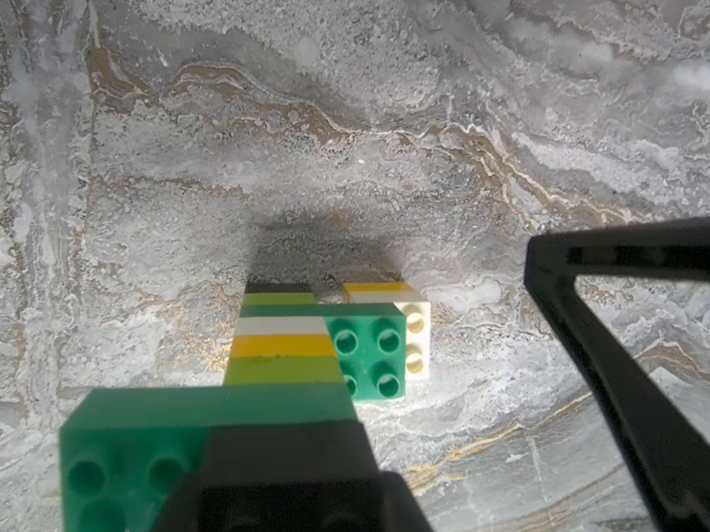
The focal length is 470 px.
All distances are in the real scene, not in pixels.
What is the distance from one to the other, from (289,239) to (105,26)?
0.12 meters

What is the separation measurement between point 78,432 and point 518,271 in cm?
20.5

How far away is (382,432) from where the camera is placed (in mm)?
247

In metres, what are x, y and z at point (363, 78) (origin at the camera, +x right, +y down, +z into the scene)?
(0.003, -0.079, 0.210)

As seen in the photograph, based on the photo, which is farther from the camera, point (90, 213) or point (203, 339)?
point (203, 339)

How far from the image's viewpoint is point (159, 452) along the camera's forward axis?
0.290ft

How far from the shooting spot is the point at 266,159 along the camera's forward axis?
0.688 ft

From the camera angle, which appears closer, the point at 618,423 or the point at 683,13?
the point at 618,423

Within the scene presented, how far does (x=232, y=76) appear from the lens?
200mm

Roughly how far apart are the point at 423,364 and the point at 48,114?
7.78 inches

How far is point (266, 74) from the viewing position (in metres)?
0.20

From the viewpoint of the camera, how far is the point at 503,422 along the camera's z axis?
0.26 metres

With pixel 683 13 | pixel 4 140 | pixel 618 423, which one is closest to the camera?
pixel 618 423

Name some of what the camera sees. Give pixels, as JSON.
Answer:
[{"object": "giraffe", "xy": [283, 347]}]

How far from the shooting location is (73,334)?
20.9 centimetres

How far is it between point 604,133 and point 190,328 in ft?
0.70

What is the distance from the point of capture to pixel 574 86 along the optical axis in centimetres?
22.9

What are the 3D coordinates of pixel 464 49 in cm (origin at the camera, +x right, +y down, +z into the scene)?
(4.8, -9.2, 21.6)
